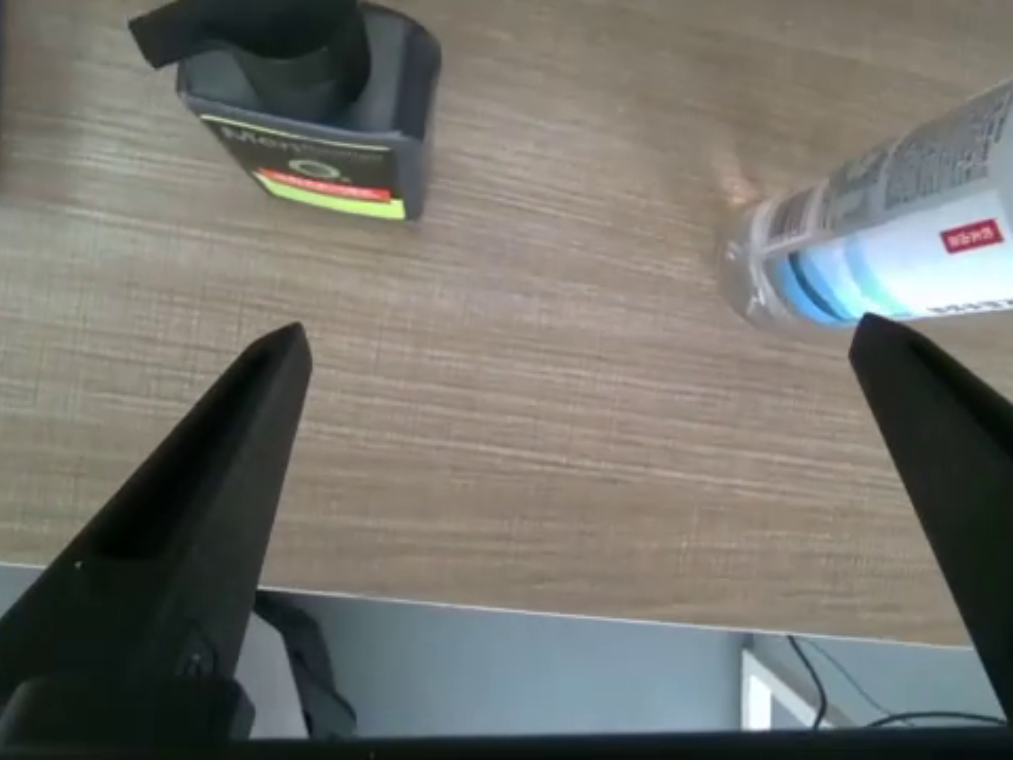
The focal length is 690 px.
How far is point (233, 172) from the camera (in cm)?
26.9
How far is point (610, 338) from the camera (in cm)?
29.0
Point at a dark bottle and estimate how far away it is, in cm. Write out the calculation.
Location: (307, 72)
Edge pixels: (177, 89), (431, 116)
Apparent size = sqrt((431 - 177)**2 + (116 - 89)**2) = 255 px
Actual size ~ 6.2 cm
Depth = focal length * actual size / apparent size = 690 * 6.2 / 255 = 16.8 cm
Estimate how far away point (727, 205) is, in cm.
29.9
